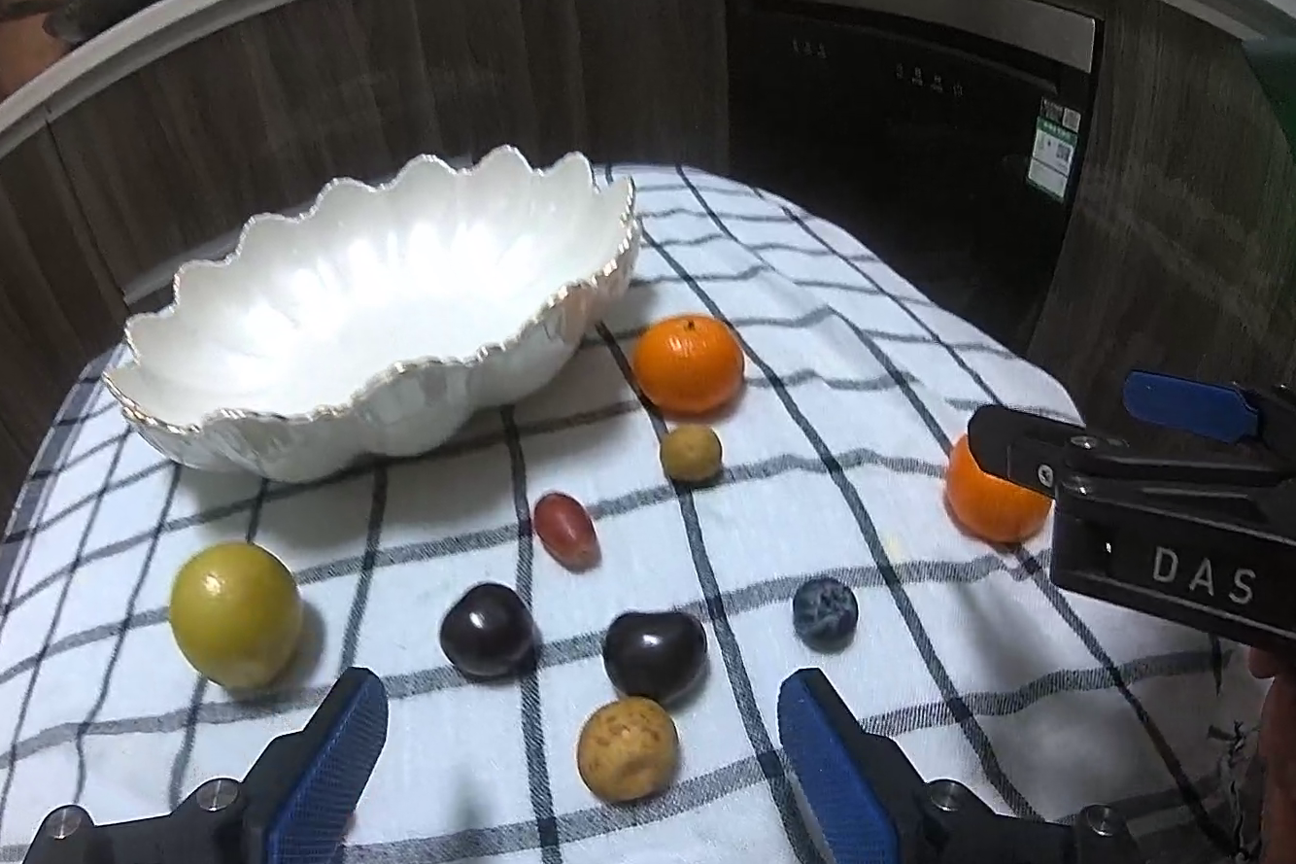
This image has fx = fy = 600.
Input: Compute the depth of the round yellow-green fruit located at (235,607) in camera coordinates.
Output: 15.6 centimetres
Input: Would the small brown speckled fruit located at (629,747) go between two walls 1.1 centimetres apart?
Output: no
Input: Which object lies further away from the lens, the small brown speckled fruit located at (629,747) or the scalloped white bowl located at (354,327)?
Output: the scalloped white bowl
